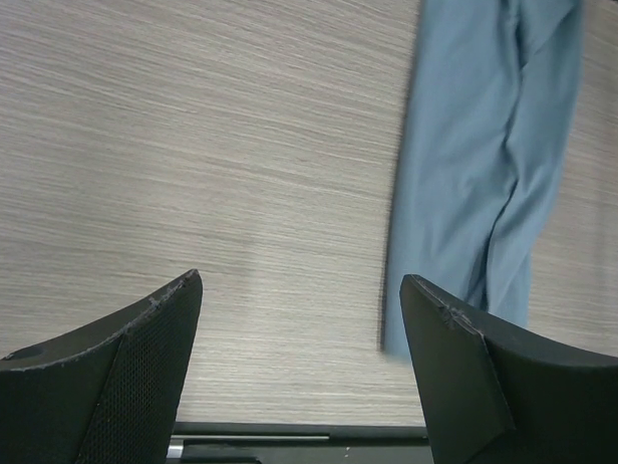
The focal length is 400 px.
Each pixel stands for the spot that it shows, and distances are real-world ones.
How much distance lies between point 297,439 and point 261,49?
367 mm

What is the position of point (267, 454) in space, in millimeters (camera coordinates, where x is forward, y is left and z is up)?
(355, 38, -202)

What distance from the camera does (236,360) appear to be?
35.1cm

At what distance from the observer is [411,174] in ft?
1.350

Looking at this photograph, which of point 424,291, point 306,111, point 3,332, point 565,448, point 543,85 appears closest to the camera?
point 565,448

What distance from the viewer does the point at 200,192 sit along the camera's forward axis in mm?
348

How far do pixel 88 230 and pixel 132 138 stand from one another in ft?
0.279

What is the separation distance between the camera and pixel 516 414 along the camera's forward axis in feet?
0.226

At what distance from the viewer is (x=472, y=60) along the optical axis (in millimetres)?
444

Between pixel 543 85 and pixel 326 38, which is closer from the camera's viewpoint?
pixel 326 38

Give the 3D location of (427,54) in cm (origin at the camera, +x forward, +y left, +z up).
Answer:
(42.6, -13.0, 19.3)

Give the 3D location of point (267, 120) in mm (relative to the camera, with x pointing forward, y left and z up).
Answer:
(370, 39, 105)

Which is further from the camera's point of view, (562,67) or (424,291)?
(562,67)

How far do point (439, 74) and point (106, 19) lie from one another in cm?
33.0

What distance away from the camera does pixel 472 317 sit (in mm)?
98

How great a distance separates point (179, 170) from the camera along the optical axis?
34.4cm

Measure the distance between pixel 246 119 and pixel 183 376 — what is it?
0.284m

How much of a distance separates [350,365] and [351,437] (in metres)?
0.070

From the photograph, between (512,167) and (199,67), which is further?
(512,167)

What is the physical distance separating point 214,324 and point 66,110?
0.706ft

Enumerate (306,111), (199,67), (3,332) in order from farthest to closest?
1. (306,111)
2. (199,67)
3. (3,332)

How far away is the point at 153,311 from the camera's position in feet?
0.335

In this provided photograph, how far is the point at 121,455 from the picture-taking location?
0.275 ft
